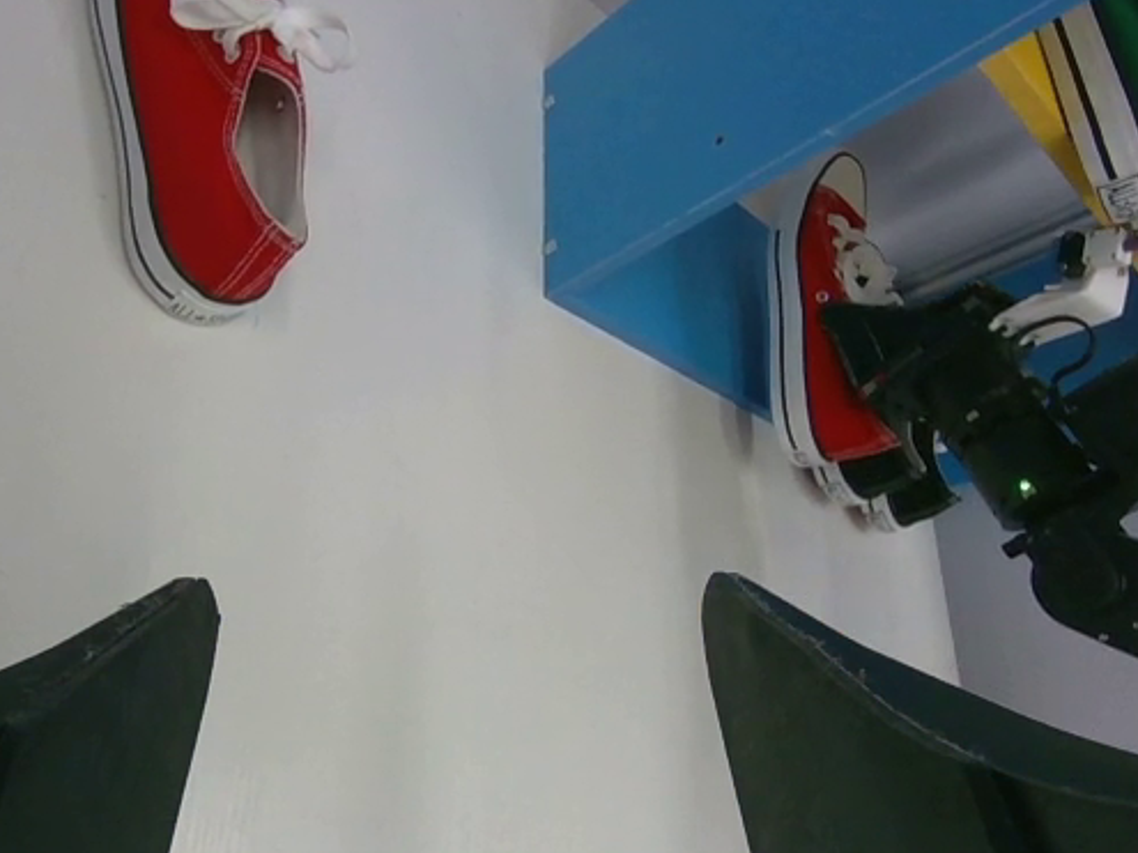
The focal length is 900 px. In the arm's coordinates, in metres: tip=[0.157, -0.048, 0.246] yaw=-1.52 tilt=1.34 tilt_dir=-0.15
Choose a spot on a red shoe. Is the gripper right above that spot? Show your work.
Red shoe: at (196, 33)
Where the gripper would land: (31, 736)
Gap right in the image ≈ 0.002 m
Gap up in the image ≈ 0.296 m
Image right, in the arm's axes = (cos(yaw), sin(yaw)) = (cos(-1.52), sin(-1.52)) = (0.051, -0.999)
Image up, in the arm's axes = (-sin(yaw), cos(yaw)) = (0.999, 0.051)
Move = gap right · image right + gap up · image up = 0.002 · (0.051, -0.999) + 0.296 · (0.999, 0.051) = (0.296, 0.013) m
New position = tip + move = (0.157, -0.048) + (0.296, 0.013) = (0.453, -0.035) m
Distance to move = √(0.296² + 0.013²) = 0.296 m
Lined up (within 0.02 m)? 0.296 ≥ 0.02, so no
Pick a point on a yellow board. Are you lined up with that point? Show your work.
Yellow board: at (1019, 74)
Where the gripper would land: (31, 736)
Gap right in the image ≈ 0.312 m
Gap up in the image ≈ 0.301 m
Image right, in the arm's axes = (cos(yaw), sin(yaw)) = (cos(-1.52), sin(-1.52)) = (0.051, -0.999)
Image up, in the arm's axes = (-sin(yaw), cos(yaw)) = (0.999, 0.051)
Move = gap right · image right + gap up · image up = 0.312 · (0.051, -0.999) + 0.301 · (0.999, 0.051) = (0.317, -0.296) m
New position = tip + move = (0.157, -0.048) + (0.317, -0.296) = (0.474, -0.344) m
Distance to move = √(0.317² + (-0.296)²) = 0.434 m
Lined up (within 0.02 m)? 0.434 ≥ 0.02, so no
